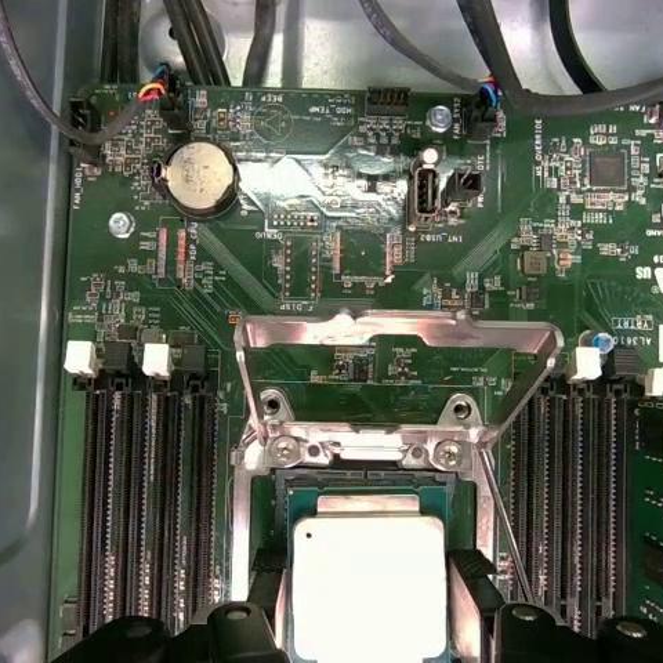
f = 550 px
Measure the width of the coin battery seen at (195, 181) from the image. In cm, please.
2.4 cm

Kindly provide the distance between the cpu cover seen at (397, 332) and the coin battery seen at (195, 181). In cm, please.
7.3 cm

